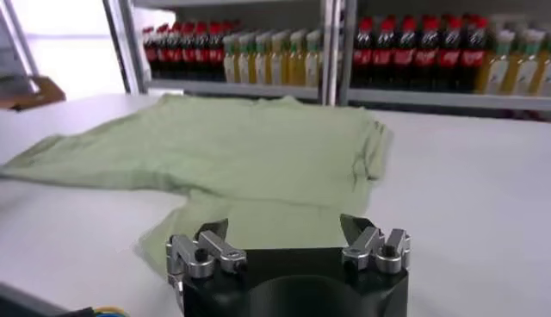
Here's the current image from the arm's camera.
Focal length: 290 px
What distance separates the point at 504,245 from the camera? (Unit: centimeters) 25.5
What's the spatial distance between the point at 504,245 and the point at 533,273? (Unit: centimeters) 2.9
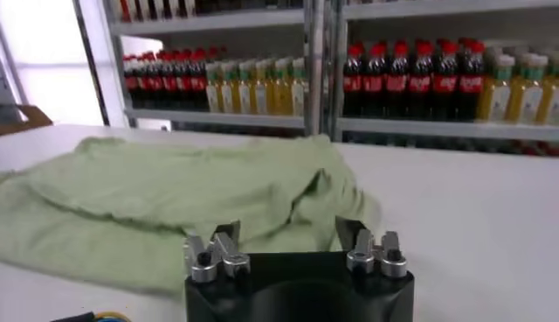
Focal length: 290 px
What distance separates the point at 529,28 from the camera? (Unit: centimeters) 102.1
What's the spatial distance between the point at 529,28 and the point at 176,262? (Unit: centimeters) 135.6
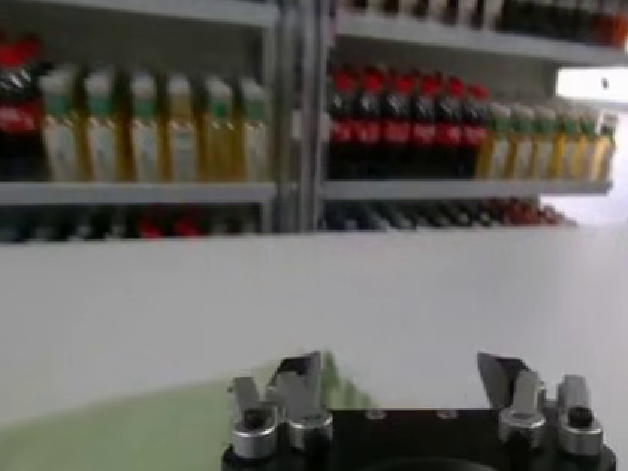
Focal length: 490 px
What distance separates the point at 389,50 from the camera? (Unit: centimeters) 137.5
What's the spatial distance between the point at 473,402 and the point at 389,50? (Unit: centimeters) 120.5
